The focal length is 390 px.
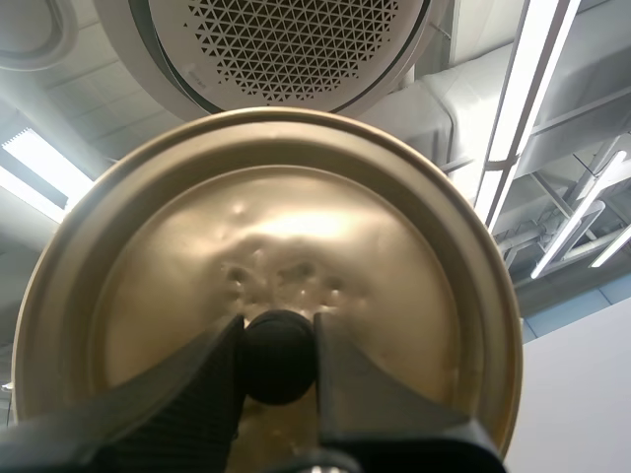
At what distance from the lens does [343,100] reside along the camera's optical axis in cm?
119.5

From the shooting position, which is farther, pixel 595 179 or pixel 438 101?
pixel 595 179

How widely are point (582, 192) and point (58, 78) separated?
3.393 metres

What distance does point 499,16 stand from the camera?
1.709 m

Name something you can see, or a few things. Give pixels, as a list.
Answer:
- lid [276,218]

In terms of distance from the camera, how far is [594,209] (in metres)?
3.011

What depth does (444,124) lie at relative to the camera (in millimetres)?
1716

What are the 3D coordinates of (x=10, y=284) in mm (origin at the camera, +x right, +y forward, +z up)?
(-1678, 2039, -263)

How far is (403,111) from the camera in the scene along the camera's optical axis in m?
1.788

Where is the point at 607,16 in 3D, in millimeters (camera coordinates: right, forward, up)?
(1272, 1698, 979)

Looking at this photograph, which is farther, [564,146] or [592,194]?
[592,194]

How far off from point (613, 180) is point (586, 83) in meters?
1.059

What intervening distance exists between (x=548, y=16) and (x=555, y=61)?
0.711 feet

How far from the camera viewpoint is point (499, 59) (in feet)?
6.037

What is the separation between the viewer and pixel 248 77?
100.2 cm

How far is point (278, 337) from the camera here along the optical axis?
0.121 meters

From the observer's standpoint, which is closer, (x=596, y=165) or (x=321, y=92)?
(x=321, y=92)

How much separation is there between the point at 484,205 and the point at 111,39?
2068 millimetres
